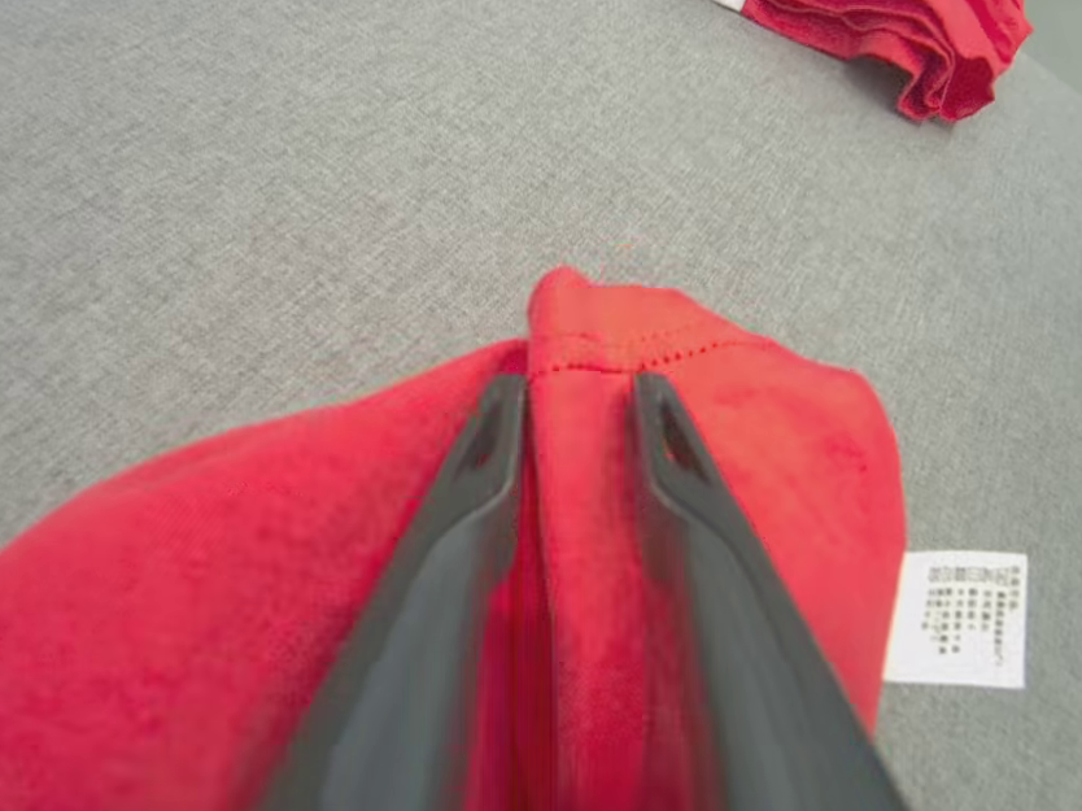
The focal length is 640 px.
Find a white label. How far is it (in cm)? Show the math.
Position in the image: (959, 606)
Endpoints: (953, 684), (961, 551)
Apparent span = √((961 − 953)² + (684 − 551)²) = 133 px
Real span ≈ 2.5 cm
Distance from the camera = focal length × real span ÷ apparent span = 640 × 2.5 ÷ 133 = 12.0 cm
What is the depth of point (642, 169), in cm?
21.0
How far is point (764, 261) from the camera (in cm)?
20.4
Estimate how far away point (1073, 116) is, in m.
0.337
